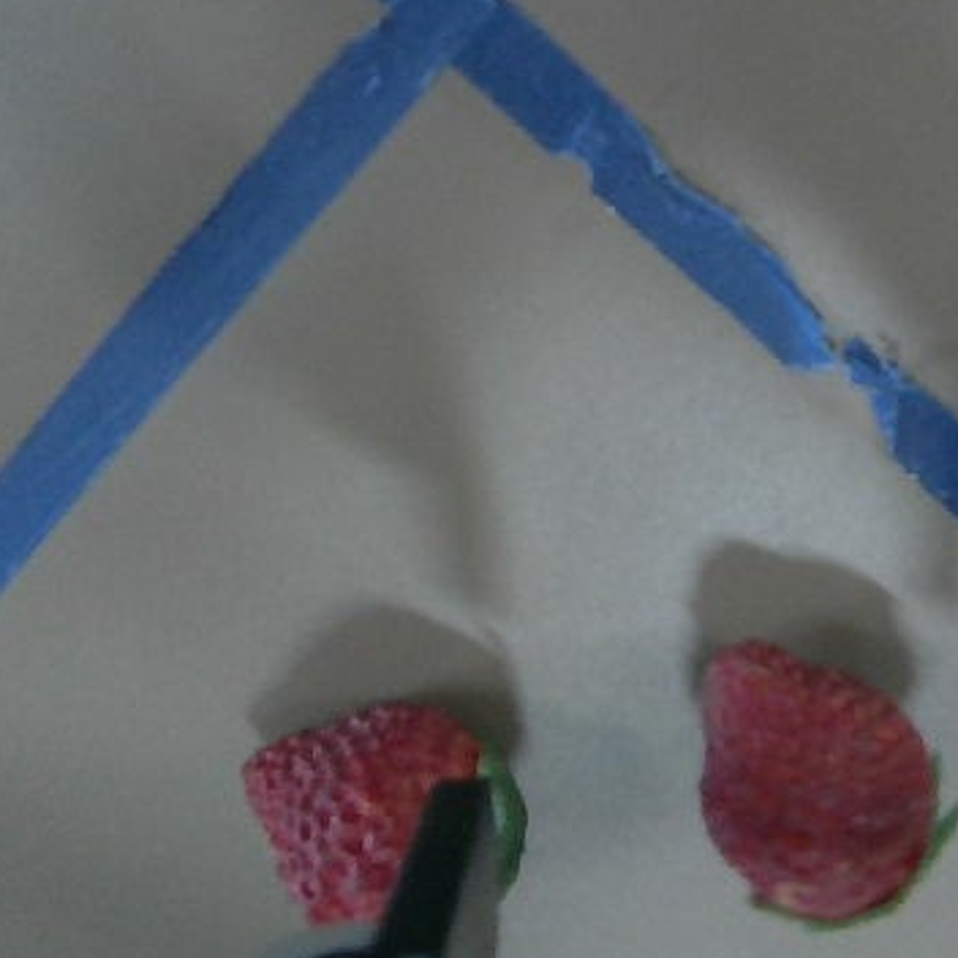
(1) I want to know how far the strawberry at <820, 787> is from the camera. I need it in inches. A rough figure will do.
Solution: Approximately 6 in.
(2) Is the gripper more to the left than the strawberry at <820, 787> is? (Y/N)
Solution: Y.
